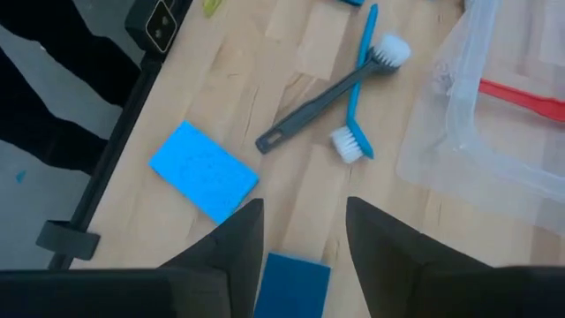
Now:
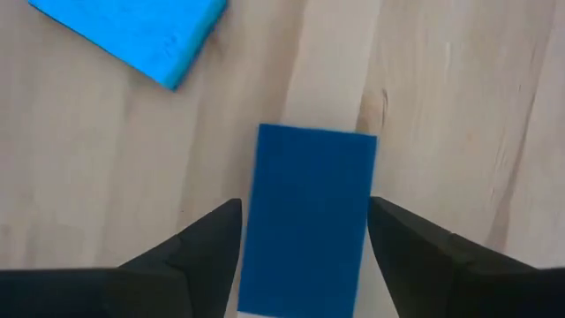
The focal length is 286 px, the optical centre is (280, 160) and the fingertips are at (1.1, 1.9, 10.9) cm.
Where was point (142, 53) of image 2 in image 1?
[209, 205]
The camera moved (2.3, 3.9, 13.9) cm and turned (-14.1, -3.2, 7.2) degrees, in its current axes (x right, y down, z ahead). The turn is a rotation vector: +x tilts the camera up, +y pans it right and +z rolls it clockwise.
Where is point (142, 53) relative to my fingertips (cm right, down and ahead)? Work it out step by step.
Same point in image 1: (209, 205)
Lens distortion: small
With the camera's turn undone = (209, 205) rotated by (14.1, 3.2, -7.2) degrees = (228, 142)
Parallax in y = 142 - 53 = 89 px
Pixels from centre = 142 - 160 = -18 px
Depth = (focal length × move down - pixels from centre × move ahead) / parallax = (286 × 3.9 - (-18) × 13.9) / 89 = (1115.4 - (-250.2)) / 89 = 1365.6 / 89 = 15.3 cm
Right of the camera = (x - centre x) × depth / focal length = (142 - 280) × 15.3 / 286 = -7.4 cm
Down from the camera = (y - centre y) × depth / focal length = (53 - 160) × 15.3 / 286 = -5.7 cm
From the fingertips = (right, down, depth) - fingertips = (-7.4, -5.7, 15.3) - (1.1, 1.9, 10.9) = (-8.5, -7.6, 4.4) cm
Between the fingers? no
